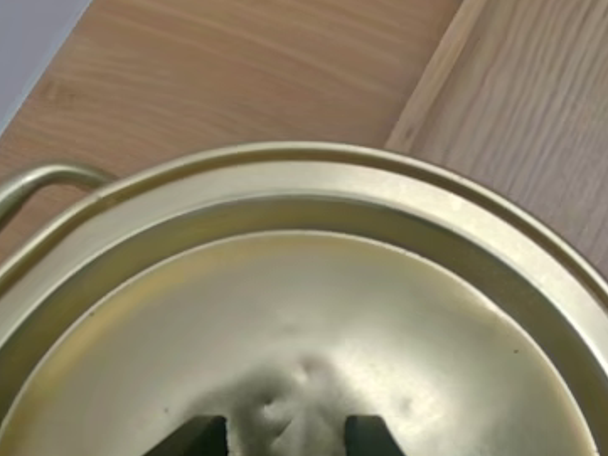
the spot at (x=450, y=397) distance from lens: 13.9 cm
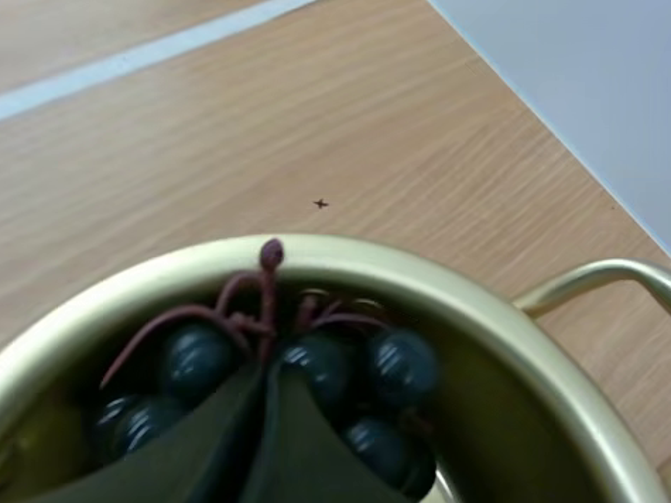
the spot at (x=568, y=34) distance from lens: 22.4 cm
